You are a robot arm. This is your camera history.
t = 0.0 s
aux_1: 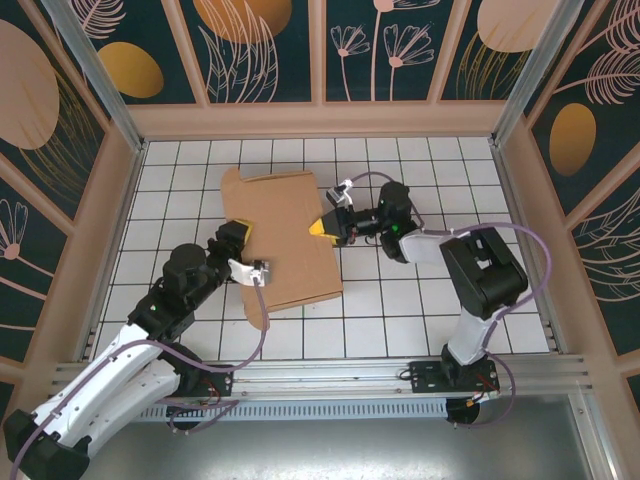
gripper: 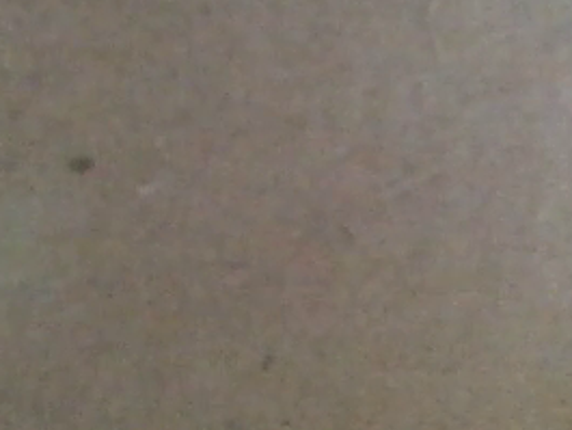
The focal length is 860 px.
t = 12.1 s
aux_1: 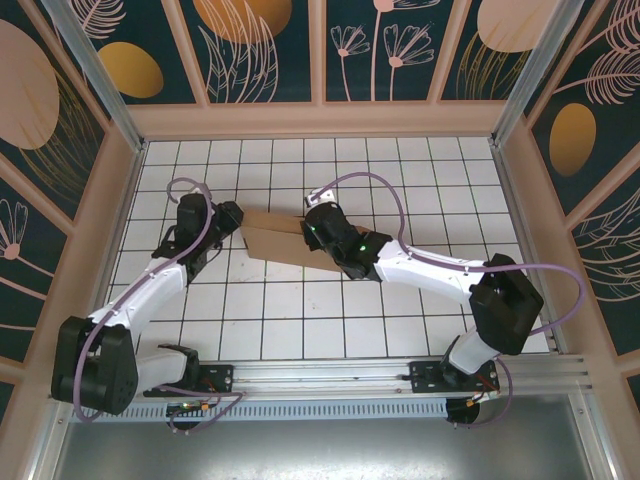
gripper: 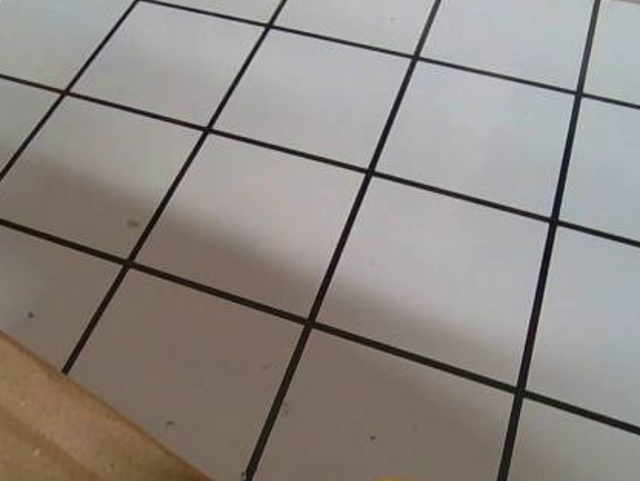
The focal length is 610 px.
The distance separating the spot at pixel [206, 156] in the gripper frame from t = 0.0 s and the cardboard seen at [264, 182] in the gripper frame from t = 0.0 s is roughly 0.004 m.
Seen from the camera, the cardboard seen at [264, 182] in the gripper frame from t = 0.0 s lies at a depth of 0.048 m.
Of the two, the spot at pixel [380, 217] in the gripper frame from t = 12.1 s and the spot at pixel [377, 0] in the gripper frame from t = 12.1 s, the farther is the spot at pixel [377, 0] in the gripper frame from t = 12.1 s.
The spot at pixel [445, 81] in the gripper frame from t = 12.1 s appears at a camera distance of 0.389 m.
